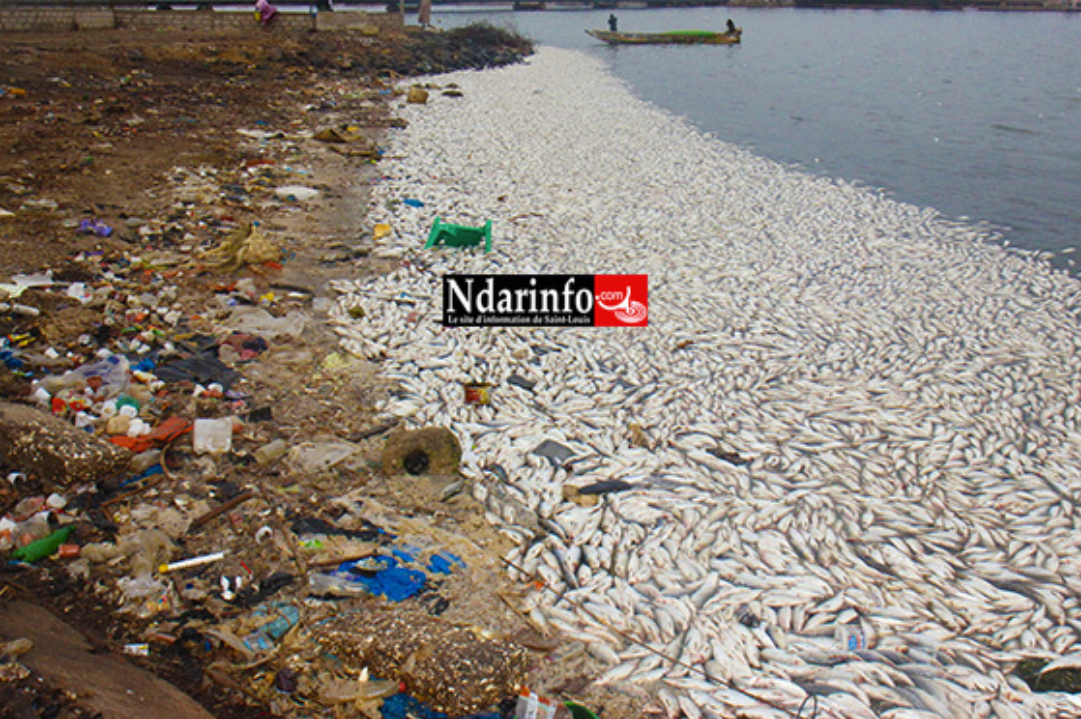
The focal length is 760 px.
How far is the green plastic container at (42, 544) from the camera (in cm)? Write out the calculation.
Edges: (12, 558), (73, 528)
Physical size ≈ 37.9 cm
Size in pixels = √((73 − 12)² + (558 − 528)²) = 68 px
Depth = focal length × physical size ÷ size in pixels = 760 × 37.9 ÷ 68 = 423.6 cm
